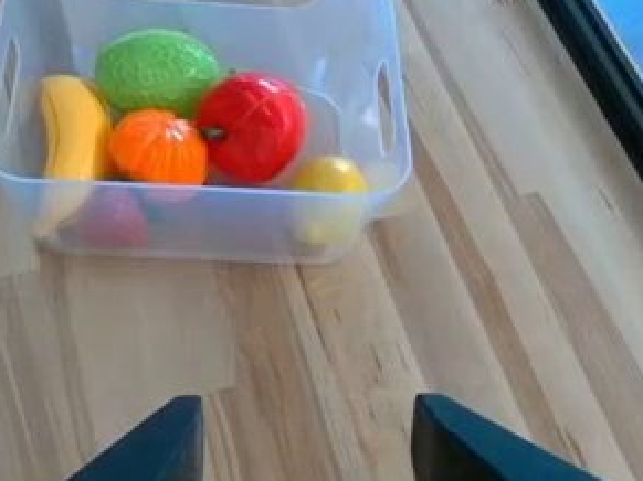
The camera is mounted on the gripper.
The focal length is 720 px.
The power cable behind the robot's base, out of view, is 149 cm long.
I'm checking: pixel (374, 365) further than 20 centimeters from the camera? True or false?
True
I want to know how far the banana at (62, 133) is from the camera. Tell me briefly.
37.2 centimeters from the camera.
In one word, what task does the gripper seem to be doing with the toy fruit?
Picking
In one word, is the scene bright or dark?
Bright
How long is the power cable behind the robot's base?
The power cable is 149 cm long.
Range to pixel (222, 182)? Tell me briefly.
40.3 centimeters.
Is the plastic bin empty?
No, the bin has several colourful toy fruits in it.
